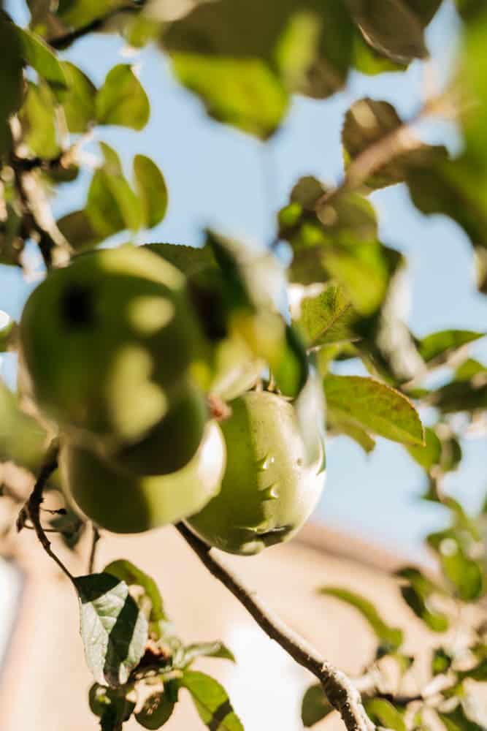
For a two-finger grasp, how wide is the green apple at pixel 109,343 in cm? 6.8 cm
